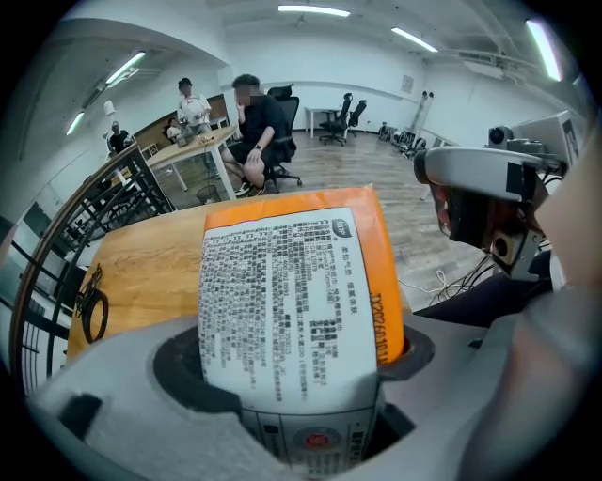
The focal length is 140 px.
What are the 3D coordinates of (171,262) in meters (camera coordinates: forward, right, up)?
(0.242, -0.274, -0.047)

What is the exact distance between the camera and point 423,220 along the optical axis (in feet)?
4.59

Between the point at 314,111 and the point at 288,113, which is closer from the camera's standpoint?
the point at 288,113

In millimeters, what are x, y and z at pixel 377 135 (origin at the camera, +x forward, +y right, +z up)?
(3745, 2596, 3518)

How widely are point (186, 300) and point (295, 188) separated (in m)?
1.73

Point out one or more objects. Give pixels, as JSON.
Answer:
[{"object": "orange packet", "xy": [296, 283]}]

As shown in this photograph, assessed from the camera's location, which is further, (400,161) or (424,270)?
(400,161)

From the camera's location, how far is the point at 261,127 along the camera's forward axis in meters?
1.10

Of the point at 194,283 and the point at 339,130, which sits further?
the point at 339,130

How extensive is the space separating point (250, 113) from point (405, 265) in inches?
78.72

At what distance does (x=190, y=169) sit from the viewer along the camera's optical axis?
7.771 ft

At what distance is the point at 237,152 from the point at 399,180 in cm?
235.6

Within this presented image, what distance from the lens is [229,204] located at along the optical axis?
350 mm

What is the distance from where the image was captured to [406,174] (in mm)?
2098

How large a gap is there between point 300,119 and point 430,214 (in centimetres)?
425.8

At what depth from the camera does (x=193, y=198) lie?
5.625 feet

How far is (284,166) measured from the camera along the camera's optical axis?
212.7 centimetres

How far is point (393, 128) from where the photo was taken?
3.43 metres
